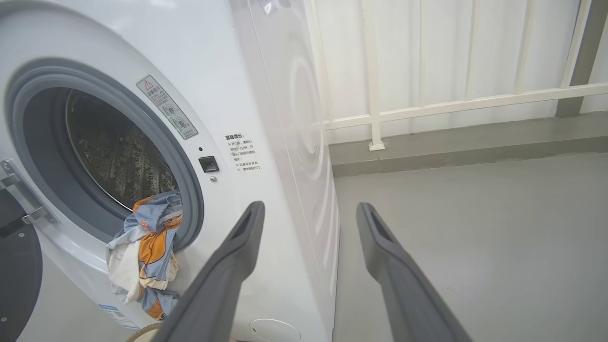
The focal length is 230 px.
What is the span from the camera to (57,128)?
385mm

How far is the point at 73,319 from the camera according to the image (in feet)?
2.298

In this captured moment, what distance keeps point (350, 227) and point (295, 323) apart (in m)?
0.421

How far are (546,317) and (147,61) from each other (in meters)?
0.805

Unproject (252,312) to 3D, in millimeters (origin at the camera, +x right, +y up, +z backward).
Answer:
(-93, -268, -432)

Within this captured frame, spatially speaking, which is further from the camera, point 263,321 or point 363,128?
point 363,128

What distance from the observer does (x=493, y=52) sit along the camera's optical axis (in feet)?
2.820

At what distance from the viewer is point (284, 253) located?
33.8 centimetres

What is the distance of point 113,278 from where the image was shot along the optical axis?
1.262 feet

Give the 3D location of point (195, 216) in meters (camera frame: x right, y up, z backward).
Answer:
(-0.165, -0.070, -0.357)

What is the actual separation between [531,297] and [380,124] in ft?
2.749

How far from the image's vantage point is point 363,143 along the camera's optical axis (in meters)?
1.157

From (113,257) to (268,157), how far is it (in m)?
0.363

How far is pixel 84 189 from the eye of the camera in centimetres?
44.2

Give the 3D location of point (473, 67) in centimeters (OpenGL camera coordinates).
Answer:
(68.0, 41.4, -88.9)

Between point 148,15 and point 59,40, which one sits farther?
point 59,40

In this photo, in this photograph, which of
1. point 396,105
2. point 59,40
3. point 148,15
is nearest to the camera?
point 148,15

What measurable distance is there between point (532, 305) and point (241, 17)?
73.9 cm

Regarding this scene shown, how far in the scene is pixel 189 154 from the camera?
0.304 metres

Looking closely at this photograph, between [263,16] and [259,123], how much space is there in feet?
0.428

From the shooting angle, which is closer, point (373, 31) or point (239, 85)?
point (239, 85)

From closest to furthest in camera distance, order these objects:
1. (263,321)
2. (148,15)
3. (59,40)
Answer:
(148,15) < (59,40) < (263,321)

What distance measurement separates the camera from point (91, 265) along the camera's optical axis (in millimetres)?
458
